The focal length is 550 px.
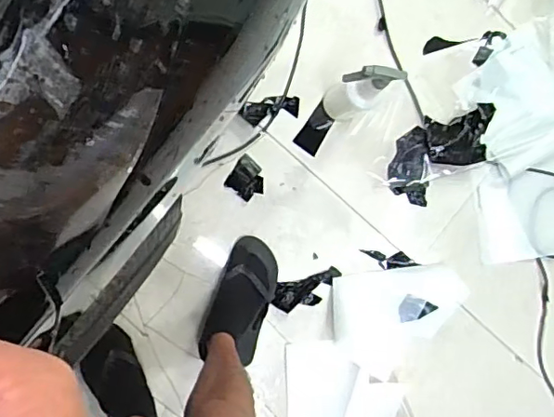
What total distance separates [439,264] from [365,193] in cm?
24.4

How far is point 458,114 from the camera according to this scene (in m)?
1.283

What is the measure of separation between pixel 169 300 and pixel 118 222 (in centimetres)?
95.3

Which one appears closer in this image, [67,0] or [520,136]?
[67,0]

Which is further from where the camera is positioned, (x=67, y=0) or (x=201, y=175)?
(x=201, y=175)

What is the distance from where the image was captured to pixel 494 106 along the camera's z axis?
1.304 meters

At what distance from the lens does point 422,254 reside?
1.296m

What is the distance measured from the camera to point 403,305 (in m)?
1.276

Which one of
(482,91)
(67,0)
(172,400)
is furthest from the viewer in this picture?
(482,91)

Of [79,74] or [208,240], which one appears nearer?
[79,74]

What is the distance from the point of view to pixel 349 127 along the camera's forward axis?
1261 mm

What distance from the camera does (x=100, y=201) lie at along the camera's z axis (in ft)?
0.790

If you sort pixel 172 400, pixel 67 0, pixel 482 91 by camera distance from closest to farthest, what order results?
1. pixel 67 0
2. pixel 172 400
3. pixel 482 91

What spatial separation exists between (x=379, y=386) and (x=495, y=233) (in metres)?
0.476

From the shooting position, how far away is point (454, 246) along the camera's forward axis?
4.264 feet

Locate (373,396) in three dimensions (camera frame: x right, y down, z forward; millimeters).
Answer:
(220, 430, 1263)

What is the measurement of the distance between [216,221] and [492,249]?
2.298 ft

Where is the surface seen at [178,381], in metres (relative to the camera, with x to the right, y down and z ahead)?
(-0.212, 0.373, 1.196)

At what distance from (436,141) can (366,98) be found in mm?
280

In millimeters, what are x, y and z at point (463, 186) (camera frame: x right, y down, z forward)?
(436, -51, 1293)

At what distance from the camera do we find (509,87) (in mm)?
1332

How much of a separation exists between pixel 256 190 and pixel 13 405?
3.583ft

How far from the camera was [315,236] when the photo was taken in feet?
4.123
